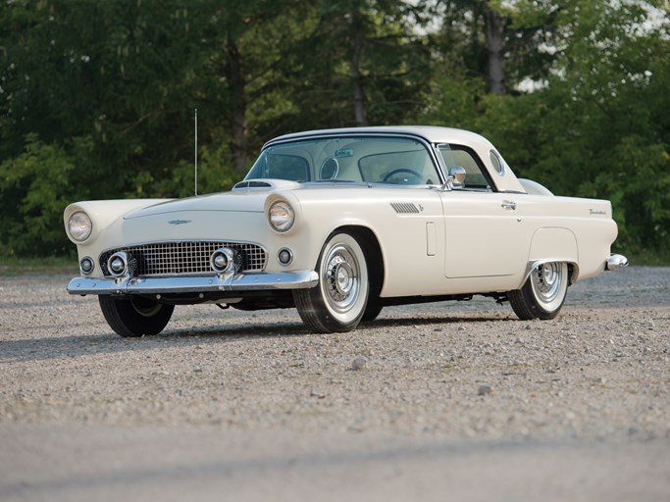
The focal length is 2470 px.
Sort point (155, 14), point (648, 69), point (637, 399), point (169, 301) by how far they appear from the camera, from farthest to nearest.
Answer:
point (155, 14), point (648, 69), point (169, 301), point (637, 399)

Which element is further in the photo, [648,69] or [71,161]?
[71,161]

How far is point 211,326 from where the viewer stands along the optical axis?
2172cm

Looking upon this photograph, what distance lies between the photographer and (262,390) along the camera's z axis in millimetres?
12461

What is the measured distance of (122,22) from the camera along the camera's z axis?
64625 millimetres

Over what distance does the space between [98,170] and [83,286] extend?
48915 mm

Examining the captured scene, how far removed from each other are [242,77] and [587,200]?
162 ft

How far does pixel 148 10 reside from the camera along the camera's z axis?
214 ft

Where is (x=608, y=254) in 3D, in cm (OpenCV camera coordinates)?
(255, 3, 2295)

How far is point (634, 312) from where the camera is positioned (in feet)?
76.4

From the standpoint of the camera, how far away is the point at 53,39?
6694cm

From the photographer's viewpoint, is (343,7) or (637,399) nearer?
(637,399)

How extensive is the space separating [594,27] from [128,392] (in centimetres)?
4417

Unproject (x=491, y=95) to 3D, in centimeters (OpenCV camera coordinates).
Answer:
(393, -389, 6178)

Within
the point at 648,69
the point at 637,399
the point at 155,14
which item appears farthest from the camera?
the point at 155,14

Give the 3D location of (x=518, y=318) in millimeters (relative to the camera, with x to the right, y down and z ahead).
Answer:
(1635, 599, 21984)

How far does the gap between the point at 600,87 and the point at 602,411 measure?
44.6m

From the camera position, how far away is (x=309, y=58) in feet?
223

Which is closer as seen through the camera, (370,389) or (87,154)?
(370,389)

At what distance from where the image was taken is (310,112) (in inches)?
2790

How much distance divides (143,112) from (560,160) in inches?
555

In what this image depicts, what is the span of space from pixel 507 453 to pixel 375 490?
4.16 feet

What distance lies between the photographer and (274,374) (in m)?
13.7
